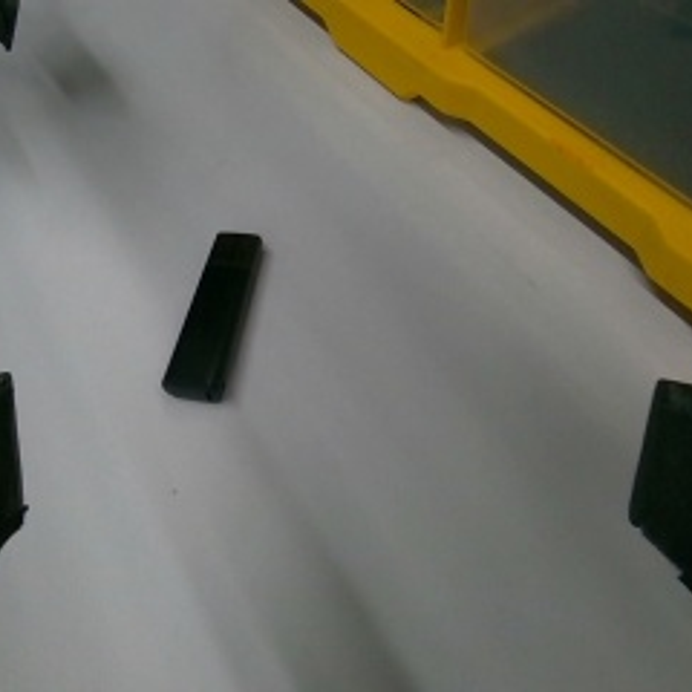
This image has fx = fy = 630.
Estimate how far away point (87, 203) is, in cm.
24.4
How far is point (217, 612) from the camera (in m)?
0.16
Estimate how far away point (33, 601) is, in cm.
16.3
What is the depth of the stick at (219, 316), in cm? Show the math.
Physical size ≈ 1.8 cm
Edge pixels: (192, 308), (244, 325)
Size in pixels = √((244 - 192)² + (325 - 308)²) = 55 px
Distance = focal length × physical size / size in pixels = 630 × 1.8 / 55 = 20.6 cm
